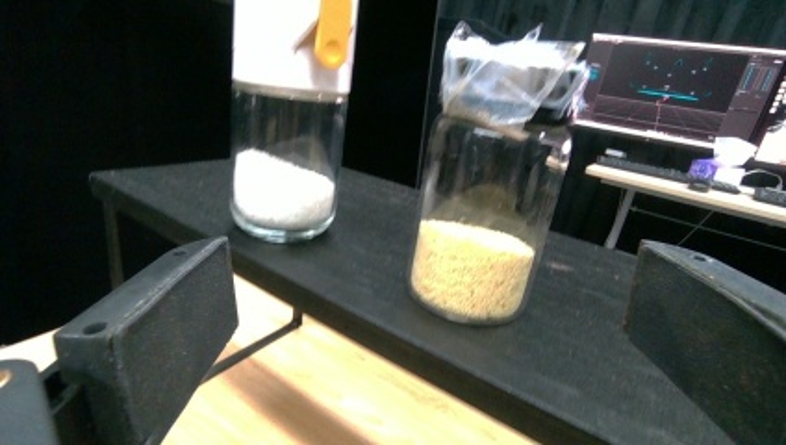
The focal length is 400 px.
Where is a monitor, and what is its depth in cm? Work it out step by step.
Location: (681, 93)
Edge pixels: (677, 145), (686, 42)
Size in the image = √((686 − 677)² + (145 − 42)²) = 103 px
Actual size ≈ 36.2 cm
Depth = focal length × actual size ÷ size in the image = 400 × 36.2 ÷ 103 = 140.6 cm
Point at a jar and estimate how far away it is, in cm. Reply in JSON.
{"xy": [495, 171], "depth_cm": 15.0}
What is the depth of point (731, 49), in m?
1.362
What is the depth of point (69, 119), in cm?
90.9
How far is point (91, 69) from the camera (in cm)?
91.0
